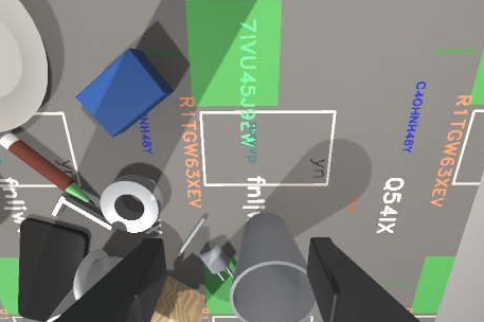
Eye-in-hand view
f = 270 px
Is the fingertip distance to the block @ <125, 92> shorter than 32 cm? (Y/N) Answer: Y.
how far away is the block @ <174, 319> from the camera in this shot
No need to be exact. Answer: 30 cm.
How far sideways, vertically and forward or back is the charger from the tool tip? No need to be exact. Answer: Left: 3 cm, down: 14 cm, forward: 17 cm.
What is the forward (approach-axis) distance from the jaw tips to the cup @ <270, 285>? No need to be exact. Answer: 13 cm.
Tell me the sideways offset of the roll of tape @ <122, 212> relative to the end effector. No need to be exact. Answer: Left: 13 cm.
what sideways move puts the gripper in line with the driver bit? No need to be exact. Answer: Left: 5 cm.
Find: distance between gripper tips and the marker. No need to be exact. Answer: 27 cm.
What's the spacing between the jaw tips and the hex key @ <81, 209>? No need to be exact. Answer: 27 cm.
